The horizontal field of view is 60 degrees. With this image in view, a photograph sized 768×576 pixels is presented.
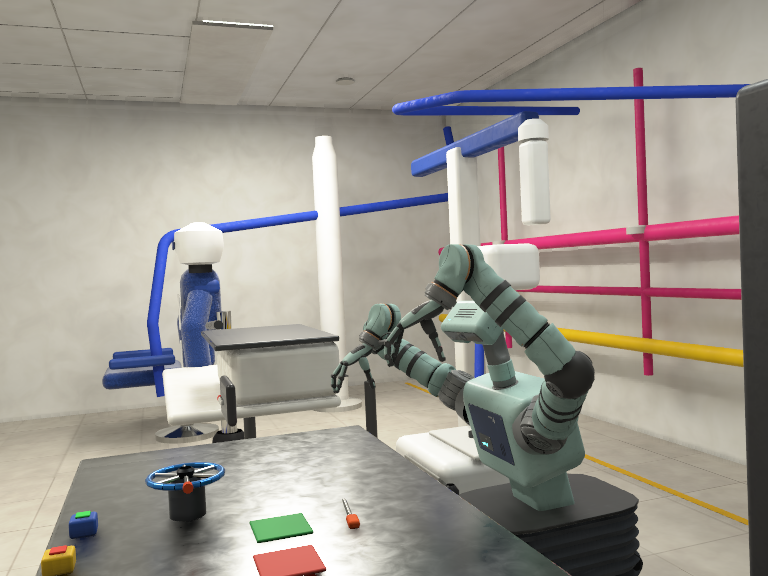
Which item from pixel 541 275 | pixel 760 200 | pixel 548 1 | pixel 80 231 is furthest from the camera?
pixel 80 231

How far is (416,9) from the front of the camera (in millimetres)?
5228

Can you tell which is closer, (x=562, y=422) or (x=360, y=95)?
(x=562, y=422)

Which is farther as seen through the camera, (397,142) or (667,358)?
(397,142)

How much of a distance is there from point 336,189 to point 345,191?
4.383 ft

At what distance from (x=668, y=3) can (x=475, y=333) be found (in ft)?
14.633

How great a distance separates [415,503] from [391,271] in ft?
22.563

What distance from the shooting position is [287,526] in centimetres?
157.0

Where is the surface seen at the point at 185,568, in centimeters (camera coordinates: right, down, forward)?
(-41.0, 58.0, 138.8)

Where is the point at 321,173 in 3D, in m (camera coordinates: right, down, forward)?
(-0.646, -1.184, 6.939)

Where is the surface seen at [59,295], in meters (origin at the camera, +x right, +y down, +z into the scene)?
(-3.525, 0.081, 7.293)

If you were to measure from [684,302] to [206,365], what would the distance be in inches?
139.36

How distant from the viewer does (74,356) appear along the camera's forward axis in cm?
734.9

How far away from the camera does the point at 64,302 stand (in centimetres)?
731.0

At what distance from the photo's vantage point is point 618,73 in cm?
555.2

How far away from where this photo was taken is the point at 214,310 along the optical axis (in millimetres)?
5265

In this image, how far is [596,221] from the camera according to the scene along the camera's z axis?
5.929m

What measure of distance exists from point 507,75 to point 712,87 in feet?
12.241

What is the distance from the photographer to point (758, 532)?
6.636 feet

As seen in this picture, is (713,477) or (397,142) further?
(397,142)

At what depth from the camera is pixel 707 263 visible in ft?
15.656

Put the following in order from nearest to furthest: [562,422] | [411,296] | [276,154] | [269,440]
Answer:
[562,422]
[269,440]
[276,154]
[411,296]

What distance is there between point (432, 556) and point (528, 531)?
12.46 inches
